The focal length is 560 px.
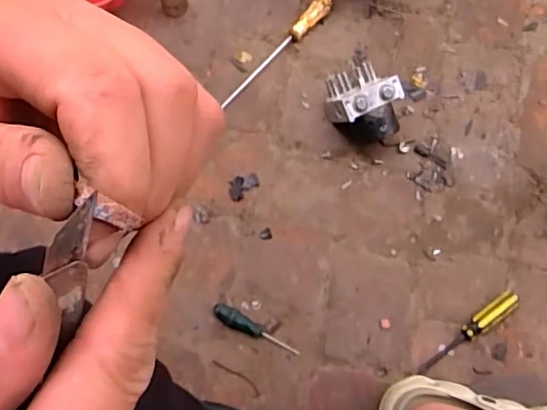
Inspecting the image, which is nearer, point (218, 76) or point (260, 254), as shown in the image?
point (260, 254)

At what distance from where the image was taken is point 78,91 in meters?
0.126

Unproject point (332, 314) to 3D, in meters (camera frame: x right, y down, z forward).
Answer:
(0.077, 0.143, 0.731)

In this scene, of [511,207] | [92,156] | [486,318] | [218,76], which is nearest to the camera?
[92,156]

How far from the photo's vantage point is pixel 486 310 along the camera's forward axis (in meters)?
0.705

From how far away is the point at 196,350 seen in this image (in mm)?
729

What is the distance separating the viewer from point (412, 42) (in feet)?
2.831

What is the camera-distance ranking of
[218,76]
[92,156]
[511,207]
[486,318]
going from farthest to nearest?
[218,76] > [511,207] > [486,318] > [92,156]

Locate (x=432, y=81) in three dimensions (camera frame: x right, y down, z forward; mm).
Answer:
(239, -185, 844)

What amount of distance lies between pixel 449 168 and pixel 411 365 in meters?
0.281

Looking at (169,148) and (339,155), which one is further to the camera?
(339,155)

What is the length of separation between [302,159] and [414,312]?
0.261 meters

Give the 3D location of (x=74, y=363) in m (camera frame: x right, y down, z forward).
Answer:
(-0.046, 0.037, 0.129)

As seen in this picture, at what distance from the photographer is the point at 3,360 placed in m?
0.121

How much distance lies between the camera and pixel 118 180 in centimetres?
12.9

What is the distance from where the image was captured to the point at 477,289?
73.5 cm

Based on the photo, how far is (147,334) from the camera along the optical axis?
0.139 m

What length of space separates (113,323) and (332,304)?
24.41 inches

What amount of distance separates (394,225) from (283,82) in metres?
0.274

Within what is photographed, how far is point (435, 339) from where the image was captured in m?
0.714

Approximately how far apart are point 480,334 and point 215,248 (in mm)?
362

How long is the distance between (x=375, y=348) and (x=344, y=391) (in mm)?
68

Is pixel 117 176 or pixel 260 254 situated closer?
pixel 117 176
